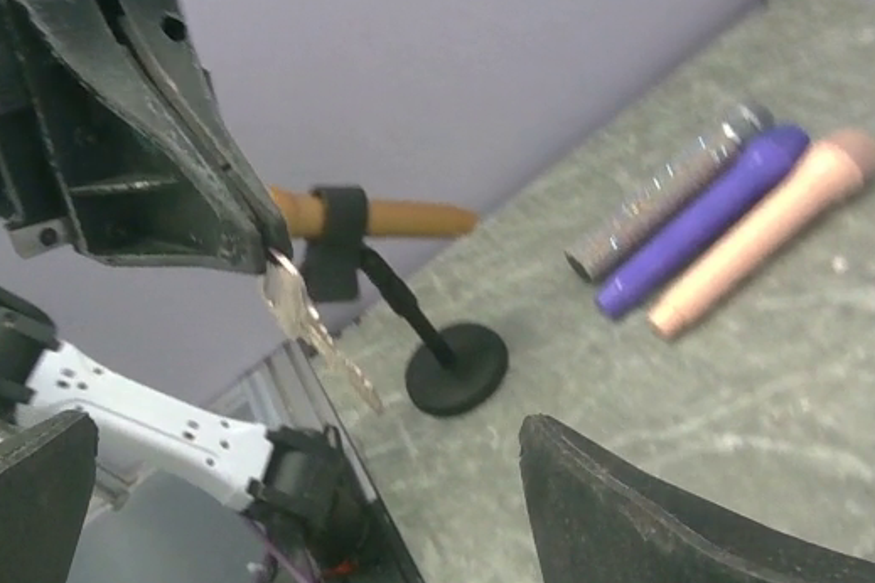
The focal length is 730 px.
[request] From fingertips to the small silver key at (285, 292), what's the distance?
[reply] Approx. 5.3 cm
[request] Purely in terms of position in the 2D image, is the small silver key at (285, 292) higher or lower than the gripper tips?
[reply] Higher
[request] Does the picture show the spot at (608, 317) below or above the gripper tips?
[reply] Above
